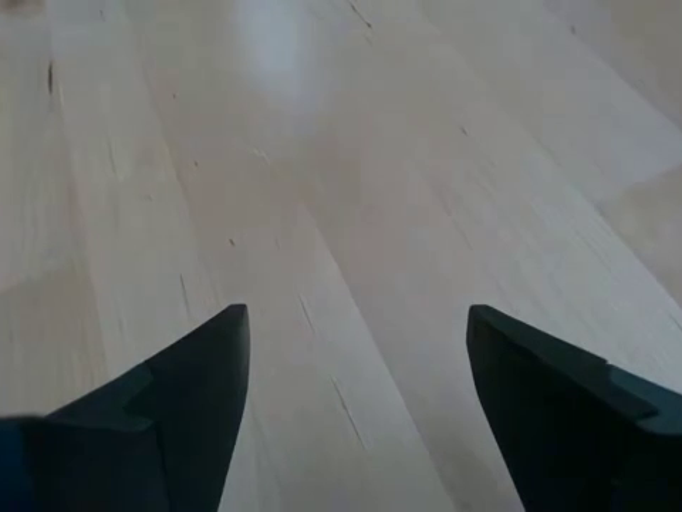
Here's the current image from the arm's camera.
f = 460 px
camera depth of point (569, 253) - 0.164 meters
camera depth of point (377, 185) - 0.187 meters
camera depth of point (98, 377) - 0.163 meters
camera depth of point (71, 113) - 0.228 meters
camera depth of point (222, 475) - 0.086 meters
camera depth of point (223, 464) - 0.086 meters
